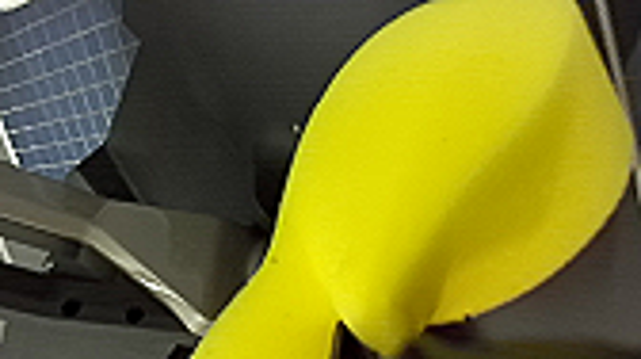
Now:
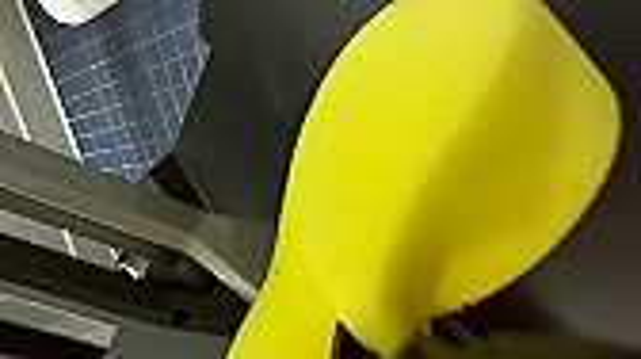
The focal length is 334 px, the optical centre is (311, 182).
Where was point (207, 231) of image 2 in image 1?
[110, 218]
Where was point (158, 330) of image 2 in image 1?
[49, 322]
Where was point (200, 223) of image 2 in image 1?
[103, 212]
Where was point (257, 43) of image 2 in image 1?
[180, 33]
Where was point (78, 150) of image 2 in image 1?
[11, 147]
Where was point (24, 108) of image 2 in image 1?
out of view
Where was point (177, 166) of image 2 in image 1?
[109, 160]
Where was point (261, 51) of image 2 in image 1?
[184, 41]
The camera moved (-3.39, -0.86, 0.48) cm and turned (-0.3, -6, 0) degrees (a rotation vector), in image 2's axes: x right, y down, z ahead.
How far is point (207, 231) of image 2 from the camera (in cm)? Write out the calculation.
Same point in image 1: (110, 218)
Lens distortion: small
Corrected for the turn = (110, 218) rotated by (0.3, 6, 0) degrees = (155, 214)
Parallax in x = 155 - 207 = -52 px
Pixels from centre = 155 - 311 = -156 px
Depth = (focal length * move right - pixels from centre * move ahead) / parallax = (334 * (-3.39) - (-156) * 0.48) / (-52) = (-1132.26 - (-74.88)) / (-52) = -1057.38 / (-52) = 20.3 cm
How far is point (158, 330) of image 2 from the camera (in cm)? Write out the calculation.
Same point in image 1: (49, 322)
Lens distortion: small
Corrected for the turn = (49, 322) rotated by (0.3, 6, 0) degrees = (102, 310)
Parallax in x = 102 - 158 = -56 px
Pixels from centre = 102 - 311 = -209 px
Depth = (focal length * move right - pixels from centre * move ahead) / parallax = (334 * (-3.39) - (-209) * 0.48) / (-56) = (-1132.26 - (-100.32)) / (-56) = -1031.94 / (-56) = 18.4 cm
